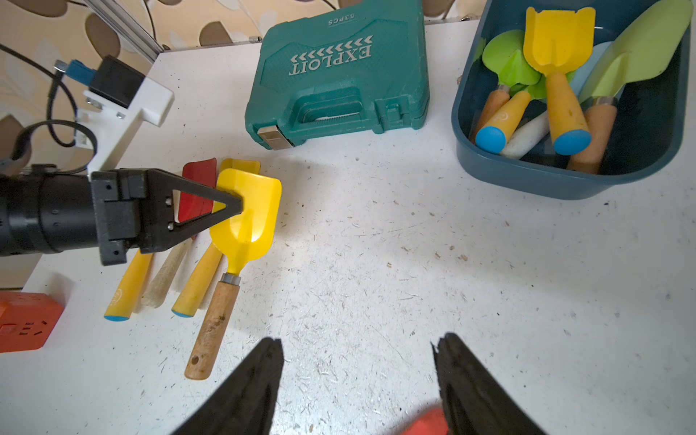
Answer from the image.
Operator: camera to the point at <185, 30> distance pls
Robot: 52.8 cm.
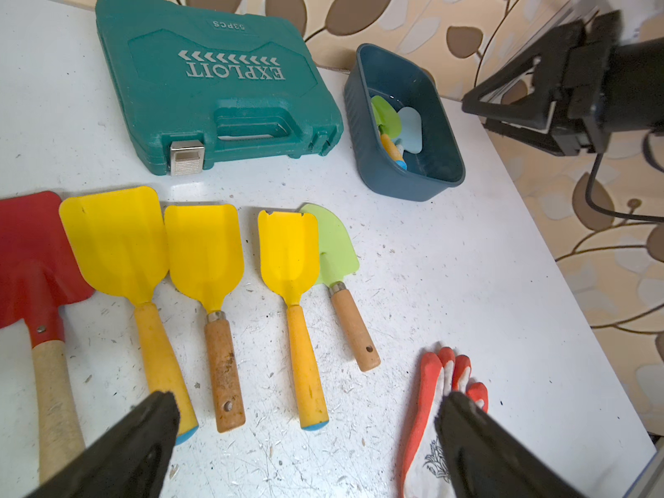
Operator: camera to the point at <115, 95> distance pls
Robot: 28.7 cm.
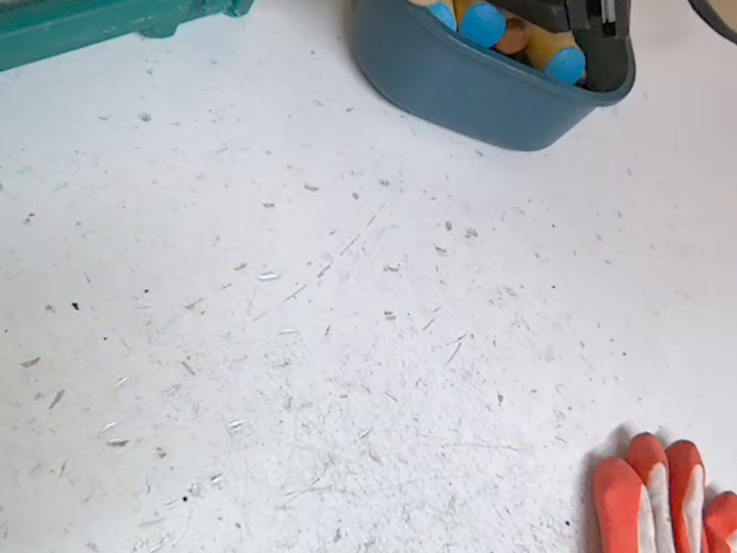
Operator: camera to the point at <66, 16> distance pls
Robot: 29.2 cm.
